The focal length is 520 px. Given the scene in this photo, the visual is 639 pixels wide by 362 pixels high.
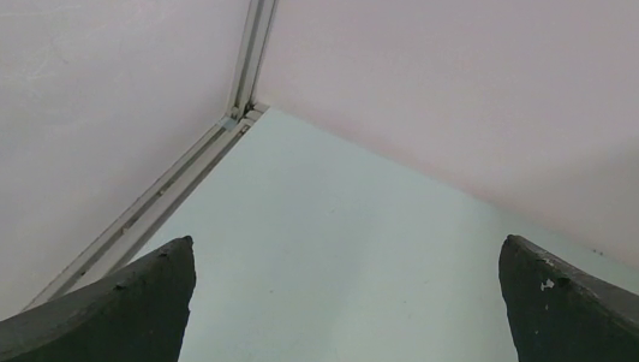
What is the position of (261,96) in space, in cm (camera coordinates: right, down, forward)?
(-9.3, -13.6, 84.9)

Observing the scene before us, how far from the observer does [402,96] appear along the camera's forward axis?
0.771m

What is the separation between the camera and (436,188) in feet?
2.598

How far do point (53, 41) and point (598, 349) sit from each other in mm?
416

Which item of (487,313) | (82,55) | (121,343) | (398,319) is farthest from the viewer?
(487,313)

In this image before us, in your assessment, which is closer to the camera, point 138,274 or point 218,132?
point 138,274

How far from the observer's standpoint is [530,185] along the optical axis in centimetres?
78.1

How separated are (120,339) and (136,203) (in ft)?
1.888

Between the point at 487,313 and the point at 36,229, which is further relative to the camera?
the point at 487,313

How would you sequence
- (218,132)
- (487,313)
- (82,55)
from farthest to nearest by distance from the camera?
(218,132) → (487,313) → (82,55)

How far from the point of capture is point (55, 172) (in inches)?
18.62

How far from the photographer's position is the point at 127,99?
539mm

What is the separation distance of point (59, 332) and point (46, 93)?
382 millimetres

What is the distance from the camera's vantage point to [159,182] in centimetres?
68.4

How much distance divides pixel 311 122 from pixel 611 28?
17.62 inches

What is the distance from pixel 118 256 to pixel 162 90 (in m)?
0.192

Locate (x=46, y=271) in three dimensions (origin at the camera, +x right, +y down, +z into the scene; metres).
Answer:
(-0.270, 0.089, 0.527)

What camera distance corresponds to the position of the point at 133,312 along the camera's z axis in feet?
0.359

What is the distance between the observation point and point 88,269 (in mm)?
579

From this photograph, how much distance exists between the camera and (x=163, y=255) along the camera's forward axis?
5.09 inches

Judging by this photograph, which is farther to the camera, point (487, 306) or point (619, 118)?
point (619, 118)

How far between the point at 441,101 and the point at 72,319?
0.716m

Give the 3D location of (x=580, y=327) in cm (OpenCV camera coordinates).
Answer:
(4.9, 2.8, 9.4)
